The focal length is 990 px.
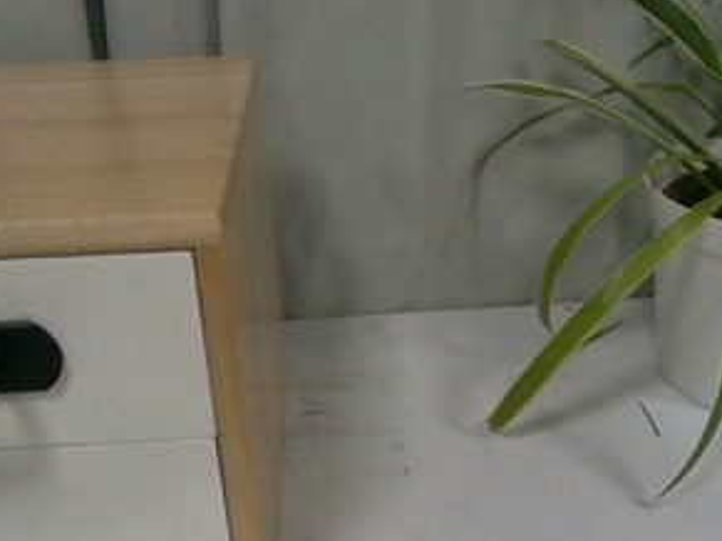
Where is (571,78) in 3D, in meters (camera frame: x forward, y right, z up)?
(0.644, 0.135, 0.121)

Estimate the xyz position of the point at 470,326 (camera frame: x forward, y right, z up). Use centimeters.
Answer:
(70.7, 7.8, -4.1)

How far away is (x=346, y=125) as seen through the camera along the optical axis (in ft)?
2.126

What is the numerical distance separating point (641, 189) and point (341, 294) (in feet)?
0.708

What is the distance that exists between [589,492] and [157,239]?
299 mm

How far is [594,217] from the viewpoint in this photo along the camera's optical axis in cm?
57.4

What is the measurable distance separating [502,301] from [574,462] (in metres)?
0.182

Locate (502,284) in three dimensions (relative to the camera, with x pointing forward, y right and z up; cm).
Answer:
(70.9, 10.1, -1.1)

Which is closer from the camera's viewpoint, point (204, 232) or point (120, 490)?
point (204, 232)

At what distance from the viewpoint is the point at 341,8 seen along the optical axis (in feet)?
2.018

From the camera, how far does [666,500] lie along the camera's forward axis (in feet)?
1.714

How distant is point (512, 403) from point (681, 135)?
20.4 centimetres

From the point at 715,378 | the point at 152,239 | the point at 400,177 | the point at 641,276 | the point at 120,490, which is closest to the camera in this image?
the point at 152,239

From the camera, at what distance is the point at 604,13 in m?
0.626

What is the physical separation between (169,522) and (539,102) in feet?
1.240

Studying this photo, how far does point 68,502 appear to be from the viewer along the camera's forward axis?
0.395 metres

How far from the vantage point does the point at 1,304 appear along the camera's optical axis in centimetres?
35.8

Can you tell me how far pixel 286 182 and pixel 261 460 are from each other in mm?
272

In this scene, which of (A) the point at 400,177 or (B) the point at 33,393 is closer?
(B) the point at 33,393

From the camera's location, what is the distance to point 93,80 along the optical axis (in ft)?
1.782

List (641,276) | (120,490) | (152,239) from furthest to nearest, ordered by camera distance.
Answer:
(641,276) → (120,490) → (152,239)

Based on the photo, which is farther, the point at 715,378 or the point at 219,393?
the point at 715,378

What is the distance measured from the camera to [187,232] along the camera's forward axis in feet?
1.142
